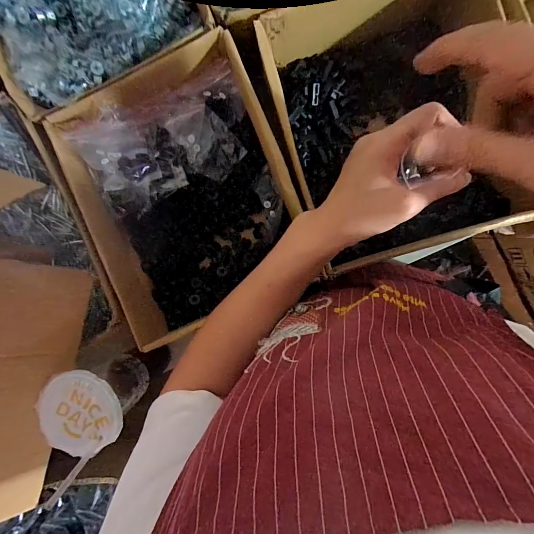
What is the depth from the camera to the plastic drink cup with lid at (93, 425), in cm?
33.1
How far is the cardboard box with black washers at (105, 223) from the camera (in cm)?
39.9
